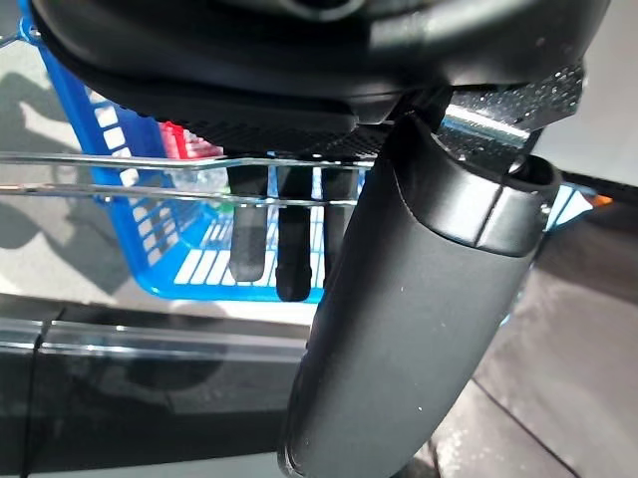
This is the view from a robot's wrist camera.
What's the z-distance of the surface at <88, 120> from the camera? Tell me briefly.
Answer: The surface at <88, 120> has a depth from the camera of 24.2 centimeters.
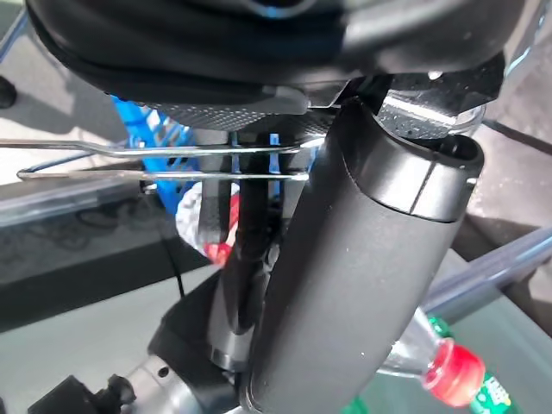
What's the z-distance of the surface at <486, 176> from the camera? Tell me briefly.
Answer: The surface at <486, 176> has a depth from the camera of 84.1 centimeters.
